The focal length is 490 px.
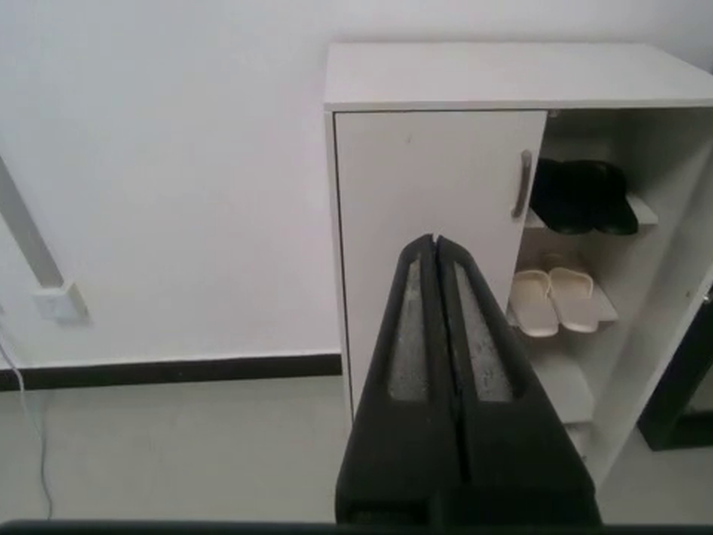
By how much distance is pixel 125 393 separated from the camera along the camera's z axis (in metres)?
1.03

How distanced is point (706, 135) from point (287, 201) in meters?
0.59

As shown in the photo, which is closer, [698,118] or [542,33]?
[698,118]

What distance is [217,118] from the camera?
72.7cm

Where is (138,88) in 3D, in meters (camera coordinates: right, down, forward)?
(-0.299, -0.247, 0.699)

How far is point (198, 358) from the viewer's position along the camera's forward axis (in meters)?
1.02

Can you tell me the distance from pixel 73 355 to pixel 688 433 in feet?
3.91

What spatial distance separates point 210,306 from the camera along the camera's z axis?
0.94 metres

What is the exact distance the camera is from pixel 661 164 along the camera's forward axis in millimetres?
626

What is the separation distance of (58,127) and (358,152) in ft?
1.62

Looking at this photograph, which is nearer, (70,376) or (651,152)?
(651,152)

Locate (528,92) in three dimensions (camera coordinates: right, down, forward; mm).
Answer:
(173, -176, 481)

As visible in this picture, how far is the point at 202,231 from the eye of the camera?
0.84 m

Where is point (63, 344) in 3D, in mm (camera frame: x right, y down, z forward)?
(-564, 148, 981)

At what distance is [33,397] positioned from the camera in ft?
3.40

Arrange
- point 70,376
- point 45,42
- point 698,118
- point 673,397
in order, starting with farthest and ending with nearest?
point 70,376, point 673,397, point 45,42, point 698,118

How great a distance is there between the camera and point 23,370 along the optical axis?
1.02 m

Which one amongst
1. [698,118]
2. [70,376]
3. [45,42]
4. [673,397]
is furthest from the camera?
[70,376]

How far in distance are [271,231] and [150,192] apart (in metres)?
0.19

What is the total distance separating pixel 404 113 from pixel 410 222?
4.86 inches

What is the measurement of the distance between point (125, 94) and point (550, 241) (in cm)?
70.7

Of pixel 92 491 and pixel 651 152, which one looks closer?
pixel 651 152

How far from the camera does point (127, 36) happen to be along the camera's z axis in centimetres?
66.1
